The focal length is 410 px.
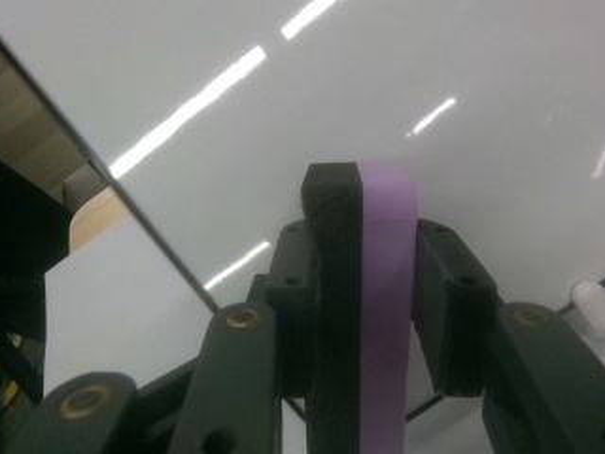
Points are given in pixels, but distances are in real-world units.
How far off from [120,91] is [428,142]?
111 millimetres

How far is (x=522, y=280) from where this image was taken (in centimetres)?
15.9

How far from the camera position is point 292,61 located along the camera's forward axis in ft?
0.474

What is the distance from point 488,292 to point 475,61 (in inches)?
4.24

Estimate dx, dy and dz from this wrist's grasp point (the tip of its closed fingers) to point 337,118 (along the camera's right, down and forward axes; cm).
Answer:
(-0.3, -4.7, 3.5)

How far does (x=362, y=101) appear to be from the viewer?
0.147 m

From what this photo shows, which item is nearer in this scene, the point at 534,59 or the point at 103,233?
the point at 534,59

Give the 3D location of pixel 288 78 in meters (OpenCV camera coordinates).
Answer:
(-0.005, -0.052, 0.145)

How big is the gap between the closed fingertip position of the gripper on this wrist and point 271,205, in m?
0.051

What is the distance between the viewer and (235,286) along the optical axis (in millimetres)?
158

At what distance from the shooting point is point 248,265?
6.16 inches

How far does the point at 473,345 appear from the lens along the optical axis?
7.4cm

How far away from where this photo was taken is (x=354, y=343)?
0.095 meters

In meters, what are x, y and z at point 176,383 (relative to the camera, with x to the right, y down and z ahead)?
(-0.020, 0.025, 0.066)

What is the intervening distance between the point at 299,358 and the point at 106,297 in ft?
0.959

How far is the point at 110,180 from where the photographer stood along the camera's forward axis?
0.496ft

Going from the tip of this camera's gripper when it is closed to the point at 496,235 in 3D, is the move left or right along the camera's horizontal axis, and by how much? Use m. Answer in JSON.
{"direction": "right", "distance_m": 0.059}

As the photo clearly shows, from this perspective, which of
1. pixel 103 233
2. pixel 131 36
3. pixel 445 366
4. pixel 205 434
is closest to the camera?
pixel 205 434

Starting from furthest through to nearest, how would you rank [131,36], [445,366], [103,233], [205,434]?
[103,233] → [131,36] → [445,366] → [205,434]

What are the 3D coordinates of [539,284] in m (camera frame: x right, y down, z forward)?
(0.095, 0.023, 0.159)

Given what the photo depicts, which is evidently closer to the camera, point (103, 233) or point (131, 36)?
point (131, 36)

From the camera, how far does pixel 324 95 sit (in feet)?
0.481

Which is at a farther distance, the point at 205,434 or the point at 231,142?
the point at 231,142

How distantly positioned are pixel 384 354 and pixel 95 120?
0.410 feet

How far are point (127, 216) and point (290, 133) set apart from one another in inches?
10.41

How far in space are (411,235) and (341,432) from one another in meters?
0.058

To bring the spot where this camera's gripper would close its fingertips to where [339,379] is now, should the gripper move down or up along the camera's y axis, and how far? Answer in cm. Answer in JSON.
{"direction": "down", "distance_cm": 3.0}
